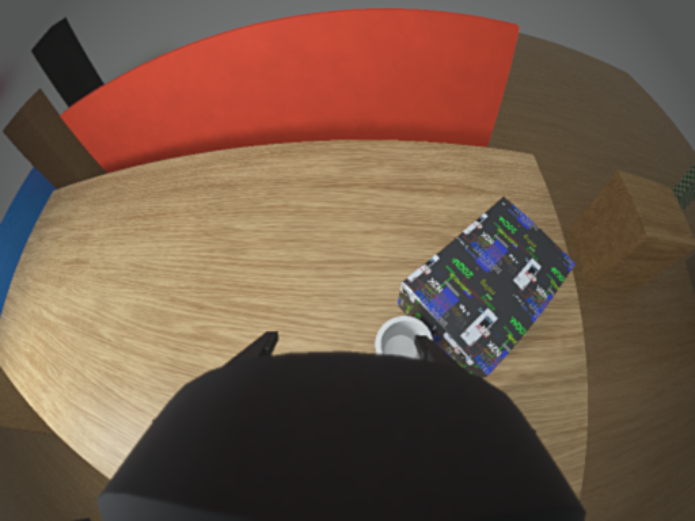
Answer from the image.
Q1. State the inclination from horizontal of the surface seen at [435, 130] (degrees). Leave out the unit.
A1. 90

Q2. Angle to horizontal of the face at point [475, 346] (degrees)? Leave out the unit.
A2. 0

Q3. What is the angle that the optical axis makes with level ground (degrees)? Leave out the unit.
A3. 62

